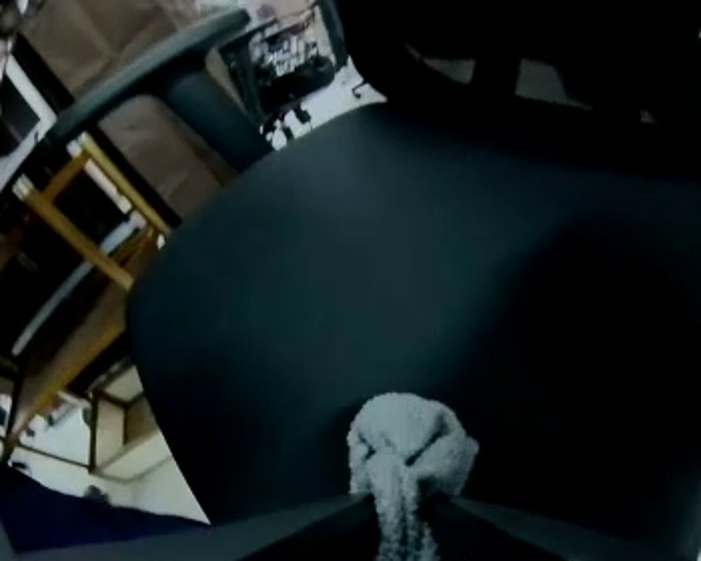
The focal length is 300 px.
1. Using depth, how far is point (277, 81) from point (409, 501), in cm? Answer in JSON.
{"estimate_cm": 136.9}
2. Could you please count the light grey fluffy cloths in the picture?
There is one light grey fluffy cloth.
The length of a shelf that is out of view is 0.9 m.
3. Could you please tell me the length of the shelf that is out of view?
The shelf is 0.9 m long.
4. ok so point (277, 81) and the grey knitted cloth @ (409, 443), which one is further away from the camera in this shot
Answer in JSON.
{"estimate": "point (277, 81)"}
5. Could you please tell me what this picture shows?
It shows a close view of a dark office chair, with a bunched light grey cloth held by a gripper in front of the seat.
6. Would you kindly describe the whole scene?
A dark chair seat fills most of the view, with a fluffy light grey cloth at the tips of a gripper at the bottom. To the left there are an armrest, some wooden framework and brown surfaces, and the background at the top left is cluttered.
